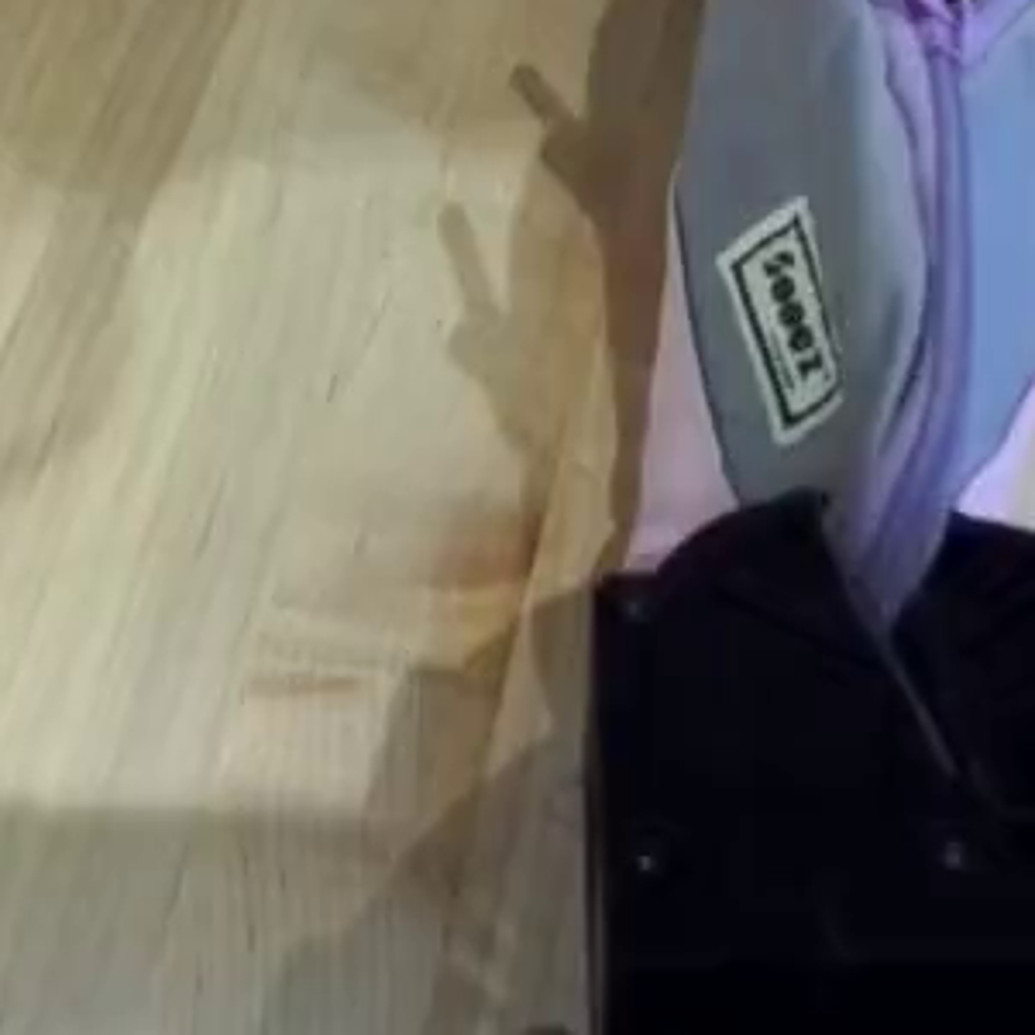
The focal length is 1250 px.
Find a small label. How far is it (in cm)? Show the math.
Position in the image: (768, 263)
Edges: (760, 222), (804, 434)
Span in the image = √((804 − 760)² + (434 − 222)²) = 217 px
Actual span ≈ 3.4 cm
Distance from the camera = focal length × actual span / span in the image = 1250 × 3.4 / 217 = 19.6 cm
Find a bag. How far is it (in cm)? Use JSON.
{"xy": [930, 42], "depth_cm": 18.0}
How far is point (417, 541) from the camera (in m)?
0.24
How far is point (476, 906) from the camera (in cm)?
21.9
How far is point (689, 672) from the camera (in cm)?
14.8
